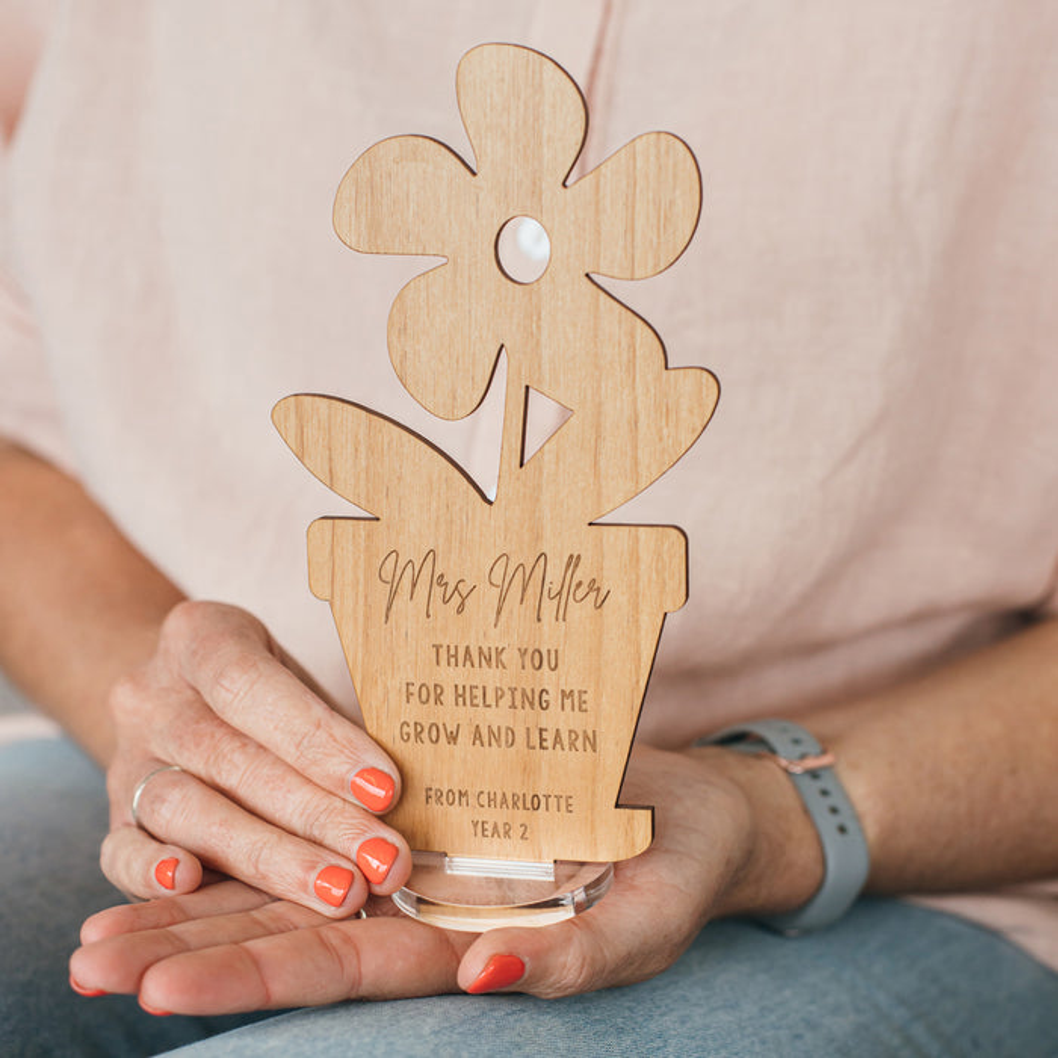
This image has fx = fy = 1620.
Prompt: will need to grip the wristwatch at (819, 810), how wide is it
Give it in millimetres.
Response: around 42 mm

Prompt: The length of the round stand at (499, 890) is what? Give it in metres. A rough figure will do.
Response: around 0.05 m

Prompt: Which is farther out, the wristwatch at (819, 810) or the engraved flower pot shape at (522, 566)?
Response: the wristwatch

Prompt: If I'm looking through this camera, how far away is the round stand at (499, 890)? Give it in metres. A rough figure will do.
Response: around 0.39 m

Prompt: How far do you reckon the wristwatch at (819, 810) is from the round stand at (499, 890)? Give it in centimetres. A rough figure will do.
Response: around 11 cm

